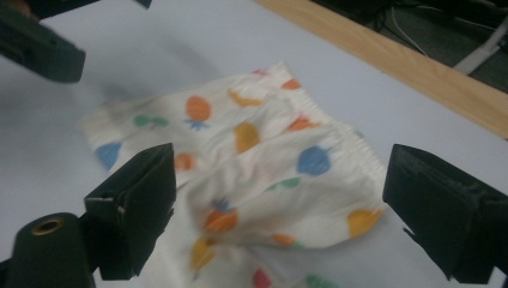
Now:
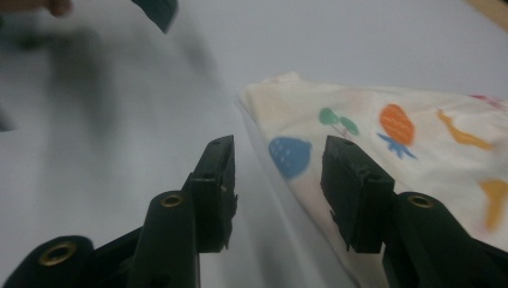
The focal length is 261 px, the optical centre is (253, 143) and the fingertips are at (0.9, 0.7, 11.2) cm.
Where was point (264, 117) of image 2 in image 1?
[91, 135]
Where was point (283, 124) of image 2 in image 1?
[105, 135]
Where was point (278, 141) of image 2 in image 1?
[101, 147]
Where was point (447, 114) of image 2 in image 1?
[234, 90]
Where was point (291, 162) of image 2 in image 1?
[108, 159]
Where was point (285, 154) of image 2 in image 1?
[104, 154]
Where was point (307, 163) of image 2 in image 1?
[117, 157]
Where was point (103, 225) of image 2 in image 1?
out of view
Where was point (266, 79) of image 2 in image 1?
[96, 109]
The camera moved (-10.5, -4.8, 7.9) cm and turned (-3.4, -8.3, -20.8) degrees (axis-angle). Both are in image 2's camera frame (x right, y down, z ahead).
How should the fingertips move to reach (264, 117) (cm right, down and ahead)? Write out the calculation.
Same point in image 1: (91, 135)
Lens distortion: small
Without the rotation = (91, 135) rotated by (3.4, 8.3, 20.8) degrees = (152, 74)
Shift in x = 152 - 264 = -112 px
Pixels from centre = 152 - 253 = -101 px
Depth = (focal length * move right - pixels from centre * move ahead) / shift = (261 * (-10.5) - (-101) * 7.9) / (-112) = (-2740.5 - (-797.9)) / (-112) = -1942.6 / (-112) = 17.3 cm
Right of the camera = (x - centre x) * depth / focal length = (264 - 253) * 17.3 / 261 = 0.7 cm
Down from the camera = (y - centre y) * depth / focal length = (117 - 143) * 17.3 / 261 = -1.7 cm
From the fingertips = (right, down, depth) - fingertips = (0.7, -1.7, 17.3) - (0.9, 0.7, 11.2) = (-0.2, -2.4, 6.1) cm
Between the fingers? no
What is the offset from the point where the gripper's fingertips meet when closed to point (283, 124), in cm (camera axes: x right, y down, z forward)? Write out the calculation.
Same point in image 1: (105, 135)
Lens distortion: small
Without the rotation = (105, 135) rotated by (3.4, 8.3, 20.8) degrees = (164, 78)
Shift in x = 164 - 283 = -119 px
Pixels from centre = 164 - 253 = -89 px
Depth = (focal length * move right - pixels from centre * move ahead) / shift = (261 * (-10.5) - (-89) * 7.9) / (-119) = (-2740.5 - (-703.1)) / (-119) = -2037.4 / (-119) = 17.1 cm
Right of the camera = (x - centre x) * depth / focal length = (283 - 253) * 17.1 / 261 = 2.0 cm
Down from the camera = (y - centre y) * depth / focal length = (124 - 143) * 17.1 / 261 = -1.2 cm
From the fingertips = (right, down, depth) - fingertips = (2.0, -1.2, 17.1) - (0.9, 0.7, 11.2) = (1.1, -1.9, 5.9) cm
Between the fingers? no
